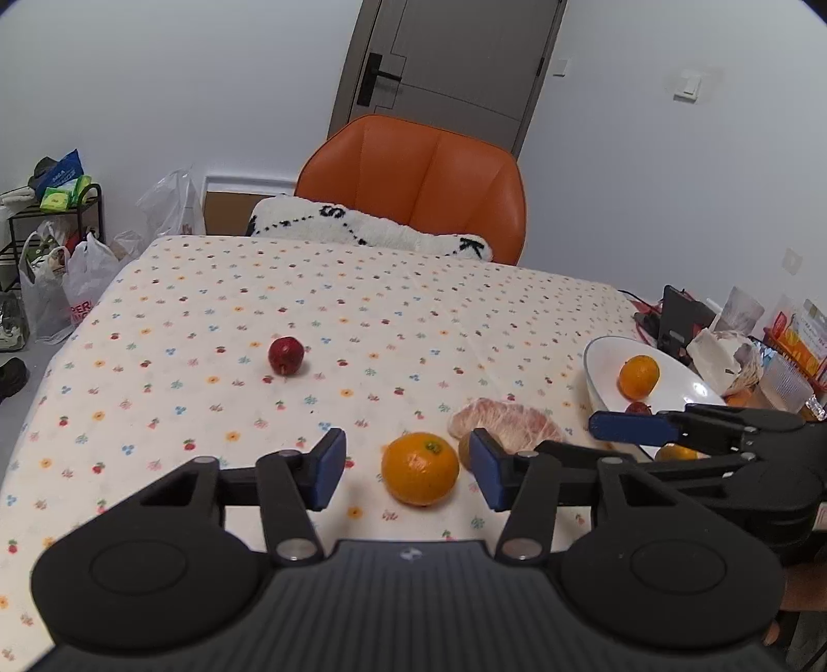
lens-to-plate distance = 33 centimetres
closer one (the orange located at (x=420, y=468), the small red fruit located at (x=285, y=355)) = The orange
true distance the plate located at (x=678, y=388) to the orange located at (x=420, y=468) = 32 centimetres
the orange located at (x=420, y=468) span across = 4 centimetres
